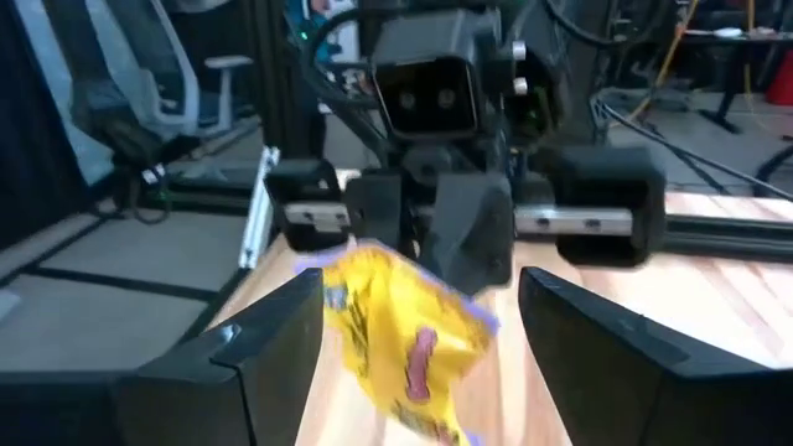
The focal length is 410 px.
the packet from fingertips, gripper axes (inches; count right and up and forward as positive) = -0.3, -0.7, 0.1
